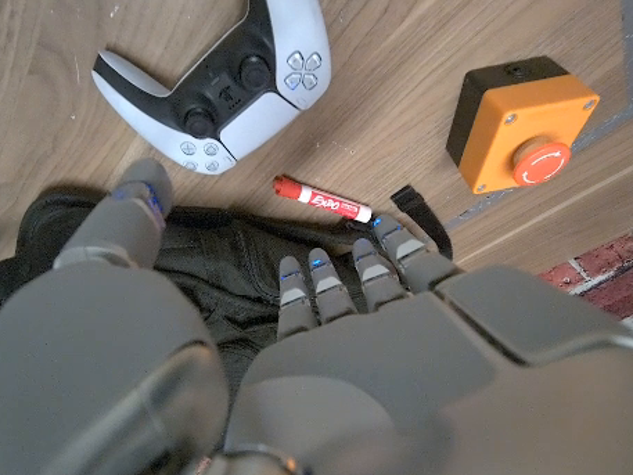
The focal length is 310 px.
1. The marker at (324, 201) nearer to the lens than the controller at (220, 89)?
No.
2. Tell me the distance between the camera and the backpack at (195, 263). Round it.
0.26 metres.
3. Along the viewing direction, how far away is the spot at (585, 93)? Round it.
0.24 metres.
4. Give me the range from the camera to the orange block at (521, 122). Round it.
0.24 metres.
5. distance from camera to the spot at (622, 108)? Round it.
0.33 metres.
6. Is it the spot at (18, 114) or the spot at (353, 223) that's farther from the camera?
The spot at (353, 223).
